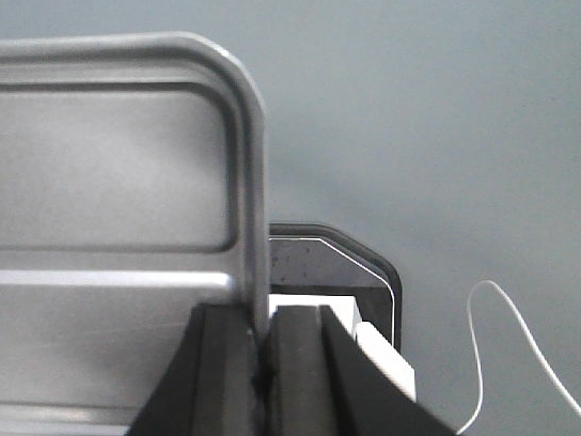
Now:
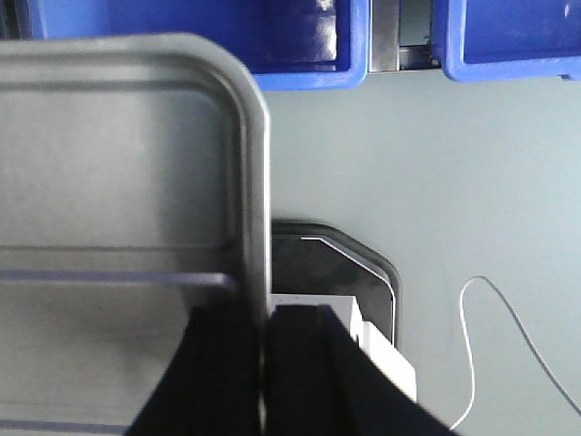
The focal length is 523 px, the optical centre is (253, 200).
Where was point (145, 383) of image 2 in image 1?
hidden
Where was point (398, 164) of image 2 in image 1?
[402, 165]
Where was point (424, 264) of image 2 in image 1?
[428, 268]
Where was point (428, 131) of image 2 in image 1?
[433, 132]
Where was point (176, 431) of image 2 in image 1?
on the gripper
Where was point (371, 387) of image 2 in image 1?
on the gripper
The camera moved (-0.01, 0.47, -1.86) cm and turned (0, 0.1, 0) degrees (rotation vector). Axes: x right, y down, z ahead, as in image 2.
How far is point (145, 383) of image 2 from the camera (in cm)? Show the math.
In image 1: hidden, so can't triangulate
Depth by eye ≈ 14.3 cm
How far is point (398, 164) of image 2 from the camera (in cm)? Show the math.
In image 1: (402, 165)
Lens distortion: small
Without the rotation = (402, 165) rotated by (0, -0.1, 0) degrees = (401, 165)
Parallax in x = 401 − 398 = 3 px, too small to triangulate
Depth by eye ≈ 95.1 cm
